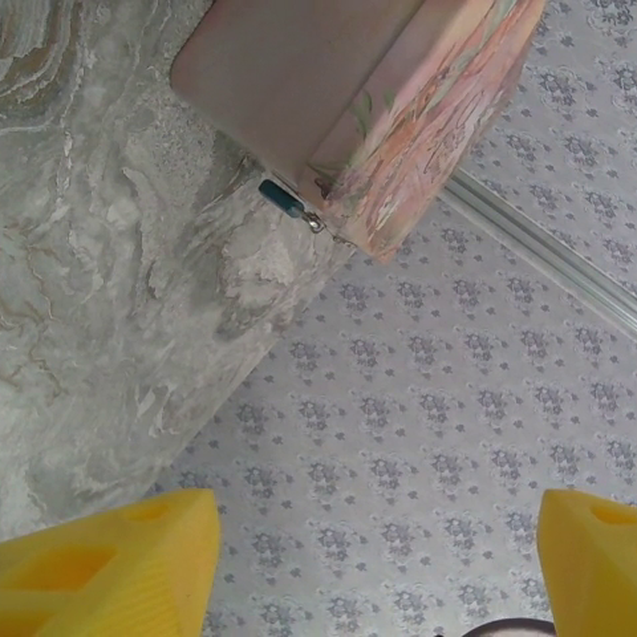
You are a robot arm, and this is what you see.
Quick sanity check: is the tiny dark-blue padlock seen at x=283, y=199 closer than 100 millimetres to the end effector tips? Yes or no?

No.

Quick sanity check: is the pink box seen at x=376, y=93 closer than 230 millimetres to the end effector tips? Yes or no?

Yes.

